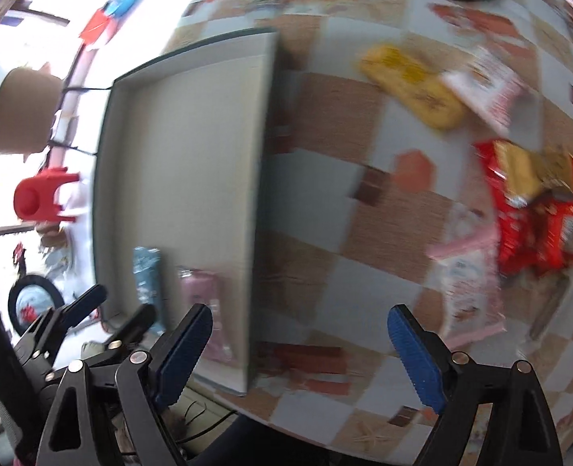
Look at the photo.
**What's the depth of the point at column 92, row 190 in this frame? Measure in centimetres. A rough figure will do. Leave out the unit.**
20

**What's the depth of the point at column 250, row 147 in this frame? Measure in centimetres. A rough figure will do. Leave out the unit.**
18

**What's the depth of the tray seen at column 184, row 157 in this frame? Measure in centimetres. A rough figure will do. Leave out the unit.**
19

